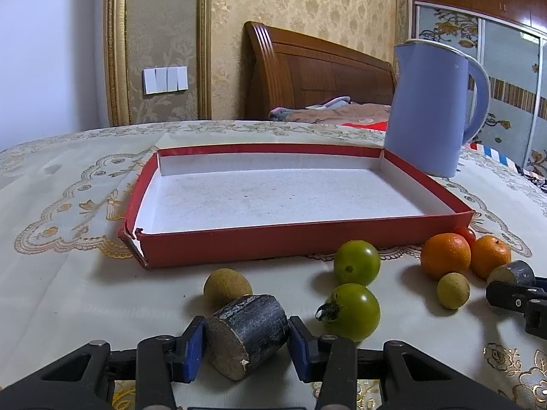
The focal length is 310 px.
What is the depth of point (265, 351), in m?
0.13
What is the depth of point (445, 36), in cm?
228.7
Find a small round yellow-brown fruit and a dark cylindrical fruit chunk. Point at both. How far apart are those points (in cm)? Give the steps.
Small round yellow-brown fruit: pixel (225, 285), depth ≈ 17.3 cm
Dark cylindrical fruit chunk: pixel (248, 329), depth ≈ 13.0 cm
Difference across the image ≈ 1.9 cm
Depth difference = 17.3 - 13.0 = 4.3 cm
Total distance = √(difference across the image² + depth difference²) = √(1.9² + 4.3²) = 4.7 cm
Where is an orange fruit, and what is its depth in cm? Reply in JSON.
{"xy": [444, 252], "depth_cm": 19.3}
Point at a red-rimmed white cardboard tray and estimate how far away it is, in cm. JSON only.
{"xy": [203, 204], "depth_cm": 30.3}
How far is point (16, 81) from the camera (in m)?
0.61
